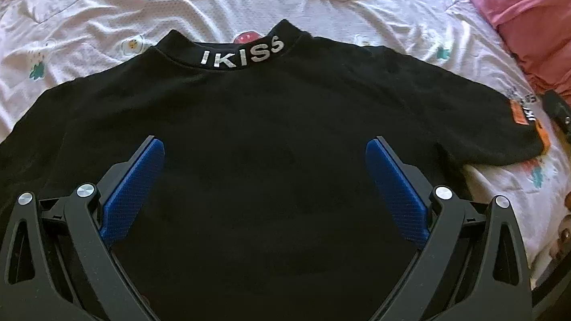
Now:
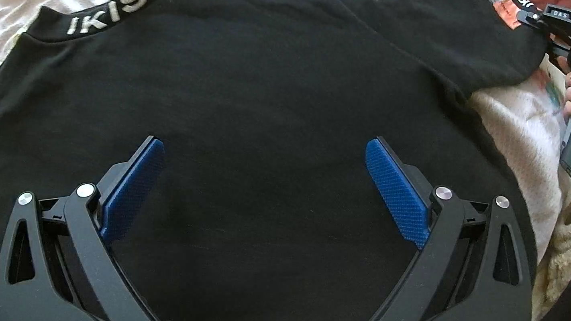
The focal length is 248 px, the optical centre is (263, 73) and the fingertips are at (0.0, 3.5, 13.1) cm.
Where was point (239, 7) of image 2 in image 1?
[332, 79]
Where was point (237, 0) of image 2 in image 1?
[331, 73]
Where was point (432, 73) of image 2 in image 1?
[440, 147]
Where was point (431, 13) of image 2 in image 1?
[453, 104]
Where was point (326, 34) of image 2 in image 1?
[381, 110]
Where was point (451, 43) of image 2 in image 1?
[461, 129]
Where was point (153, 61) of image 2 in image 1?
[276, 106]
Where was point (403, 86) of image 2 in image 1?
[417, 151]
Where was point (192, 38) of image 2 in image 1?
[299, 95]
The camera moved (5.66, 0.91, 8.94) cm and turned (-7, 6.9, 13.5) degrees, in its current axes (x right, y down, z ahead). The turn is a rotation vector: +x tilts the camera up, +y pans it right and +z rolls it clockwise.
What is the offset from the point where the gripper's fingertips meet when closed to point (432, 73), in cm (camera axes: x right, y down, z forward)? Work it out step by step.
Same point in image 1: (440, 147)
Lens distortion: too large to triangulate
Depth by eye: about 13.6 cm
Right of the camera: about 11.2 cm
Down from the camera: about 0.0 cm
From the fingertips = (right, down, depth) - fingertips = (11.2, 0.0, 13.6) - (0.0, 3.5, 13.1) = (11.2, -3.5, 0.5) cm
Between the fingers? no
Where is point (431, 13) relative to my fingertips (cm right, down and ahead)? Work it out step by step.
Same point in image 1: (453, 104)
Lens distortion: too large to triangulate
Depth by eye: about 18.0 cm
Right of the camera: about 15.0 cm
Down from the camera: about -5.3 cm
From the fingertips = (right, down, depth) - fingertips = (15.0, -5.3, 18.0) - (0.0, 3.5, 13.1) = (15.0, -8.8, 4.9) cm
Between the fingers? no
